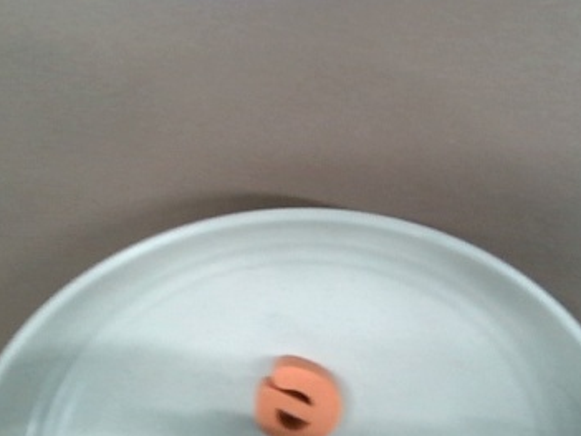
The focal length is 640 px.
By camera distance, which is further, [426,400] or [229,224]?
[426,400]

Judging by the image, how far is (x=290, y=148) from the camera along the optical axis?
180mm

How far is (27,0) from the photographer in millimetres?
173

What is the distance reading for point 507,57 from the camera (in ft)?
0.57

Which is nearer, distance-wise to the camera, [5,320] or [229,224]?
[229,224]

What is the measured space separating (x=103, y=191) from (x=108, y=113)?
22 millimetres

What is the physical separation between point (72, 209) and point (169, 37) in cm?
5.5

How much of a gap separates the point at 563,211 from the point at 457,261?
1.59 inches

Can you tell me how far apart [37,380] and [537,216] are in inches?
5.87

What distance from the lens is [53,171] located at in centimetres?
18.3

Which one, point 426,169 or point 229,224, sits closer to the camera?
point 229,224

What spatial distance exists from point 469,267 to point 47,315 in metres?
0.11

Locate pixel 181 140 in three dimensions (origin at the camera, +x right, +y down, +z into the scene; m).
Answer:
(-0.030, -0.021, 0.180)

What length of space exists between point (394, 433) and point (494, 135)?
0.310 feet

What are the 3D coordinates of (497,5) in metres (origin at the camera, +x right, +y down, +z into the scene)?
(0.055, -0.056, 0.171)

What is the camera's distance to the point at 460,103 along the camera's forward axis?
0.18 m

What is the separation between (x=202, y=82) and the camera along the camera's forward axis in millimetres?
177

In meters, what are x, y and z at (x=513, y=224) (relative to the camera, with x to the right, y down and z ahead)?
(0.065, 0.002, 0.183)

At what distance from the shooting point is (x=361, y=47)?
17.4cm

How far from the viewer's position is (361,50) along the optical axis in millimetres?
174

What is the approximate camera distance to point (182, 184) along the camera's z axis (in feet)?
0.60
